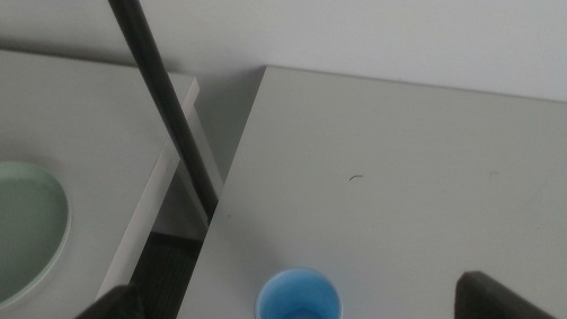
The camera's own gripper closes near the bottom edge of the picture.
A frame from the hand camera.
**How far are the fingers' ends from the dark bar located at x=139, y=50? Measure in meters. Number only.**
0.348

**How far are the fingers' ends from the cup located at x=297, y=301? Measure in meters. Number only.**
0.374

